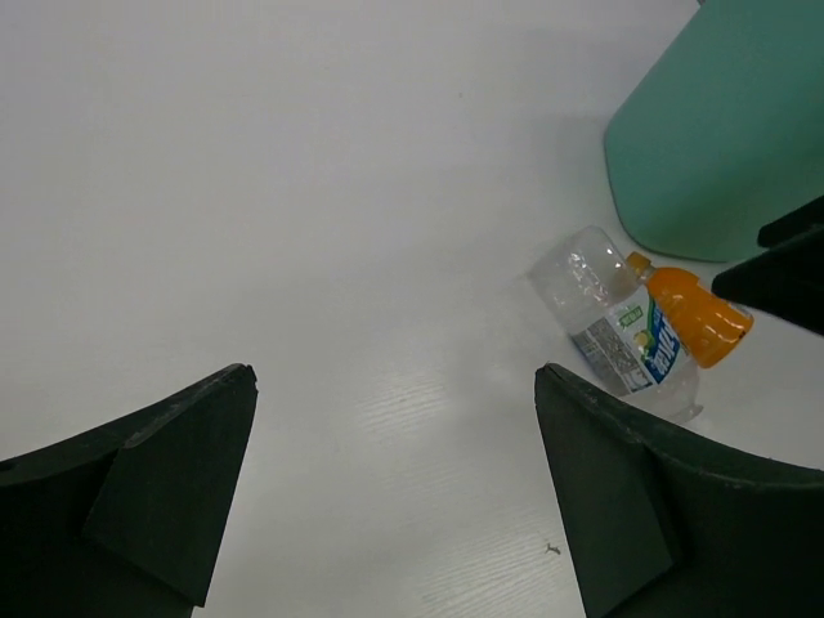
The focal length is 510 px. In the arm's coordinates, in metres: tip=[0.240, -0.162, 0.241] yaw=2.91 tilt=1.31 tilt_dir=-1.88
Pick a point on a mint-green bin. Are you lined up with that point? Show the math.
Mint-green bin: at (713, 144)
Spot straight below the gripper: (317, 467)
Offset right in the picture ≈ 0.292 m
Offset up in the picture ≈ 0.247 m
Picture right, in the arm's axes = (cos(yaw), sin(yaw)) = (cos(2.91), sin(2.91)) = (-0.973, 0.230)
Picture up, in the arm's axes = (-sin(yaw), cos(yaw)) = (-0.230, -0.973)
Move = offset right × picture right + offset up × picture up = 0.292 × (-0.973, 0.230) + 0.247 × (-0.230, -0.973) = (-0.341, -0.173) m
Goal = tip + move = (0.240, -0.162) + (-0.341, -0.173) = (-0.101, -0.335) m
Distance to move = √((-0.341)² + (-0.173)²) = 0.382 m
Lined up (within 0.02 m)? 0.382 ≥ 0.02, so no
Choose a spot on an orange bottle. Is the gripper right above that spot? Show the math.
Orange bottle: at (711, 325)
Spot straight below the gripper: (317, 467)
Offset right in the picture ≈ 0.318 m
Offset up in the picture ≈ 0.116 m
Picture right, in the arm's axes = (cos(yaw), sin(yaw)) = (cos(2.91), sin(2.91)) = (-0.973, 0.230)
Picture up, in the arm's axes = (-sin(yaw), cos(yaw)) = (-0.230, -0.973)
Move = offset right × picture right + offset up × picture up = 0.318 × (-0.973, 0.230) + 0.116 × (-0.230, -0.973) = (-0.336, -0.040) m
Goal = tip + move = (0.240, -0.162) + (-0.336, -0.040) = (-0.096, -0.202) m
Distance to move = √((-0.336)² + (-0.040)²) = 0.338 m
Lined up (within 0.02 m)? 0.338 ≥ 0.02, so no
